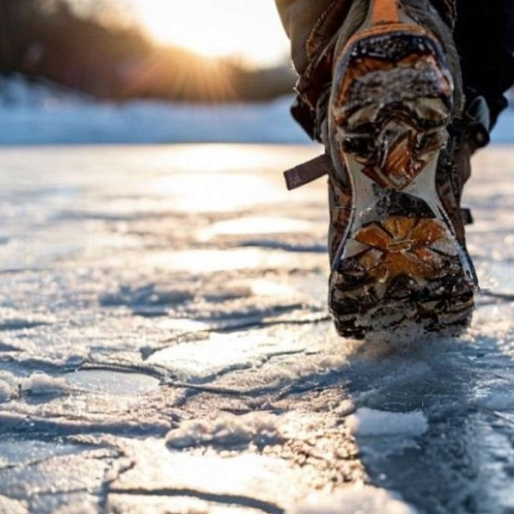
In this picture, how far from the camera is the spot at (413, 261)? Answer in cm. Number only. Answer: 100.5
Q: distance between the boot sole located at (396, 190) and the spot at (385, 124)? Answer in cm. Number only. Answer: 6.5
the camera and the spot at (384, 53) more than 70cm apart? Answer: yes
Tell me the distance between the spot at (413, 261) and the spot at (403, 62). Answer in cm. Number only. Answer: 16.1
Please report the distance between the lens and the boot sole. Answer in cm. Number only. Answer: 99.8
quick q: the spot at (403, 62) under 39cm from the cam? Answer: no
